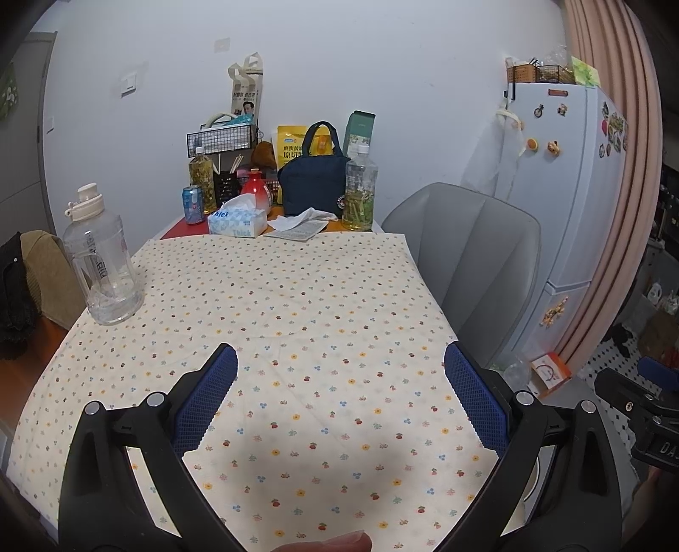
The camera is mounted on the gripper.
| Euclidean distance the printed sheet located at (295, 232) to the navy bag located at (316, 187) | 0.155 meters |
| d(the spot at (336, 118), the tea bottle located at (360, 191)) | 0.485 meters |
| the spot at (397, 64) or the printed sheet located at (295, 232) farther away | the spot at (397, 64) |
